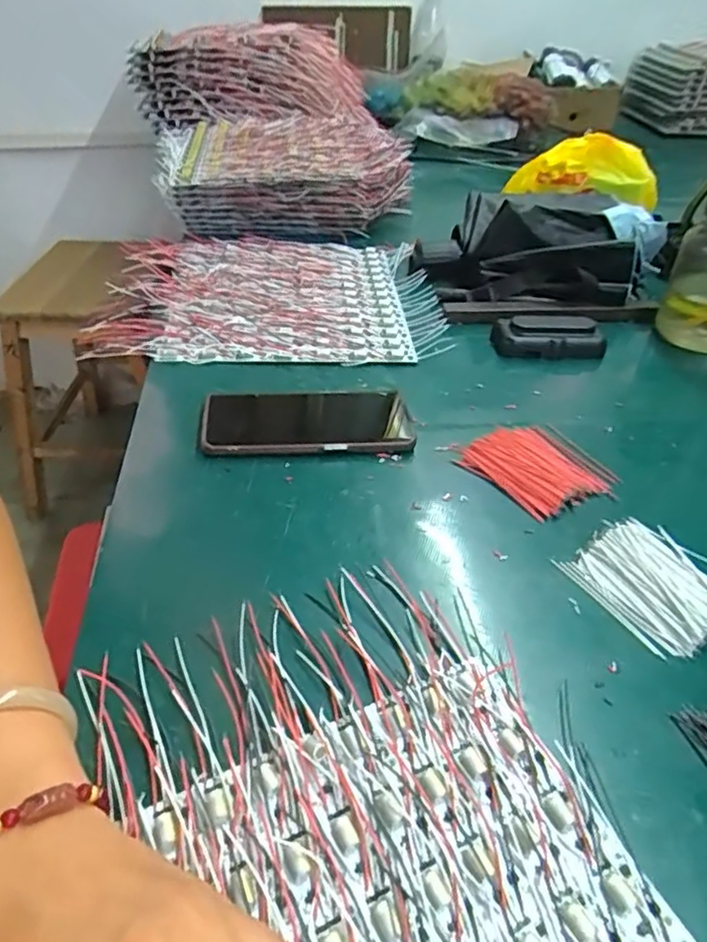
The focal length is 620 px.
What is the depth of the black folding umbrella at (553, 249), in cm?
67.0
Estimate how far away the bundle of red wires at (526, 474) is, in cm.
46.6
